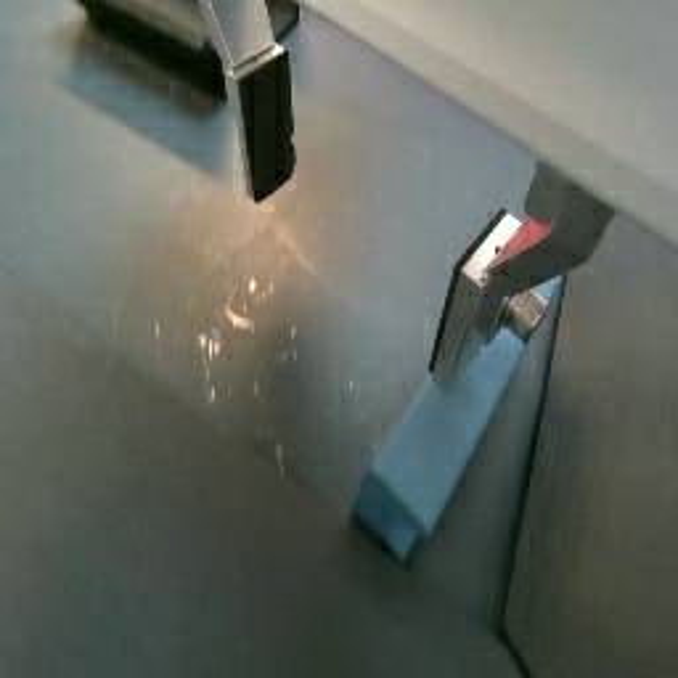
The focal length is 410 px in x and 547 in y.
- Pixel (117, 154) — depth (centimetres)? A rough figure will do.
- 22 cm
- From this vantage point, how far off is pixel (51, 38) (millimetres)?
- 260 mm
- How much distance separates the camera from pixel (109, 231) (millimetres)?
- 200 mm
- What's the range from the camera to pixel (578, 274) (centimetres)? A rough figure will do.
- 20 cm
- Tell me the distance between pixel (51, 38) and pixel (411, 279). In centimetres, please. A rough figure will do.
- 25 cm
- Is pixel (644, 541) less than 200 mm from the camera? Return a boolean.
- true
